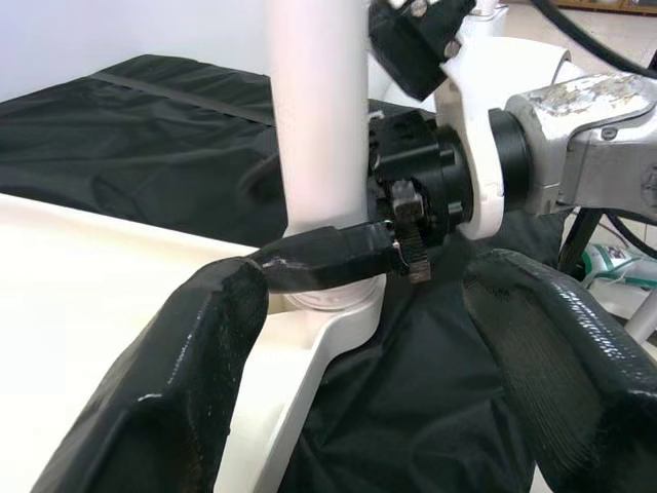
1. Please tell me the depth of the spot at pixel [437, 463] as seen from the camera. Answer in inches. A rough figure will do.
Somewhere near 7 inches.
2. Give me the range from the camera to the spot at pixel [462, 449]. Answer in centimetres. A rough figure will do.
That's 18 centimetres.
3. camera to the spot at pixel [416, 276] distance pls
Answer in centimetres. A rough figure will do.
17 centimetres or so.
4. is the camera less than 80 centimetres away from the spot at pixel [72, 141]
yes
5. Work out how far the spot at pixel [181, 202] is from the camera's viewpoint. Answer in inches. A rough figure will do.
Approximately 13 inches.
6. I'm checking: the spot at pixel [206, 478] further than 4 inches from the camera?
no
